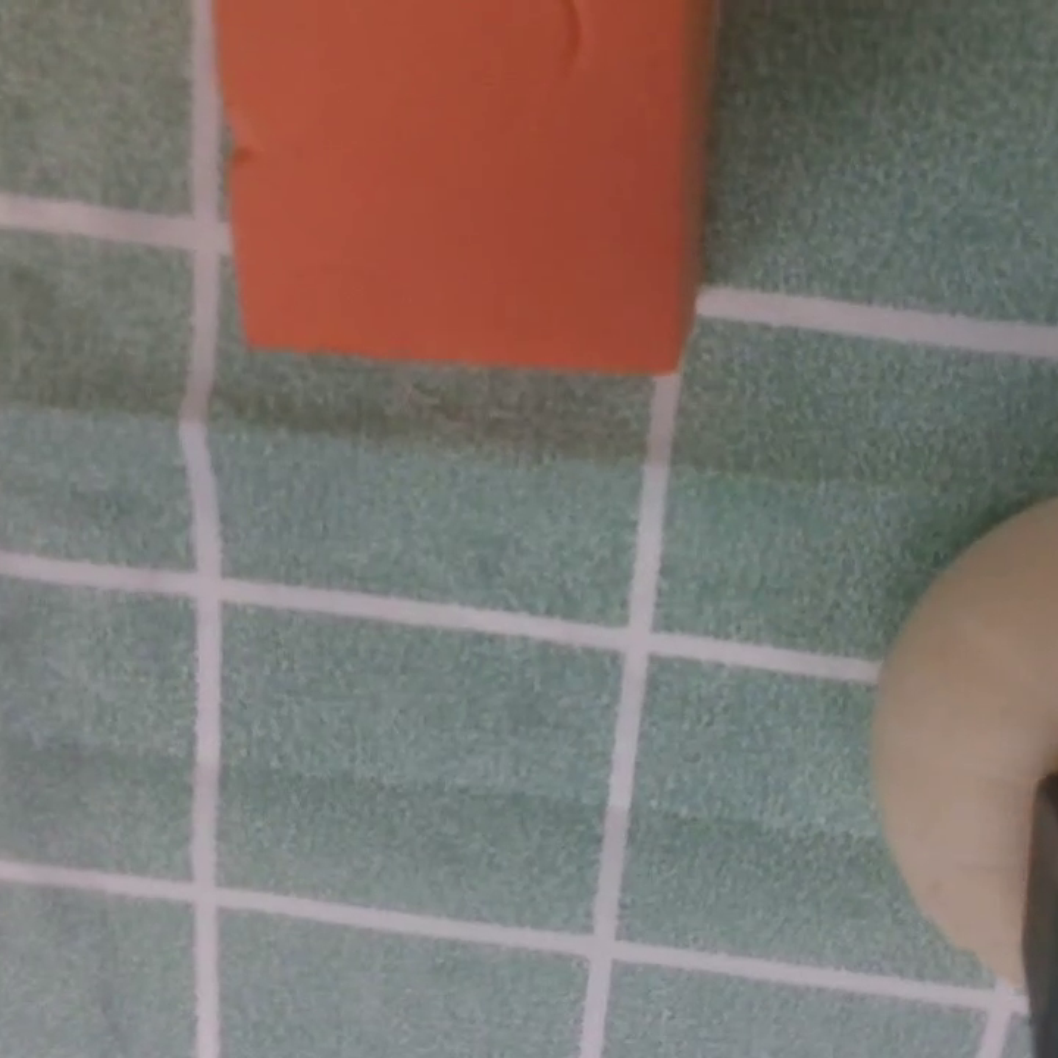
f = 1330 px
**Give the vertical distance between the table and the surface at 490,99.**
It's 3.6 cm up.

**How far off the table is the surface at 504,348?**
It's 3.4 cm up.

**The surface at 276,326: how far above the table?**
It's 3.5 cm up.

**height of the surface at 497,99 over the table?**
Its height is 3.6 cm.

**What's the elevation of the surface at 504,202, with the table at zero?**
Its height is 3.6 cm.

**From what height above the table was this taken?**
It's 14.1 cm up.

